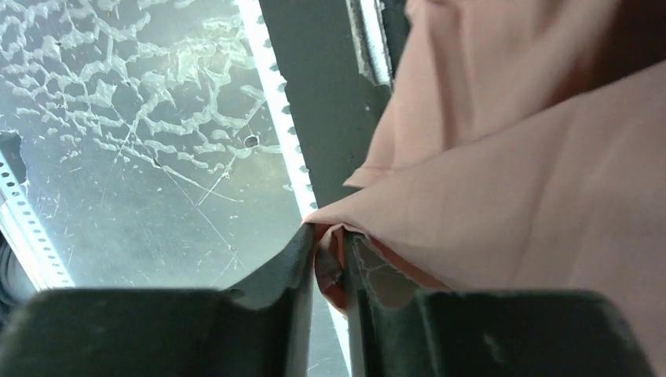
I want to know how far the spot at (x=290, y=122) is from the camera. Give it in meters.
0.175 meters
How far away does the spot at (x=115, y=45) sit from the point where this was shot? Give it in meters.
0.210 meters
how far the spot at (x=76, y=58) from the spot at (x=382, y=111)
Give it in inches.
8.6 inches
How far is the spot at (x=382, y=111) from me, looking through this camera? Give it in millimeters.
152 millimeters
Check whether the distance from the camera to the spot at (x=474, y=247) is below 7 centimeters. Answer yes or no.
No
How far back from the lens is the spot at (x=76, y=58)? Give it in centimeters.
23.0 centimeters
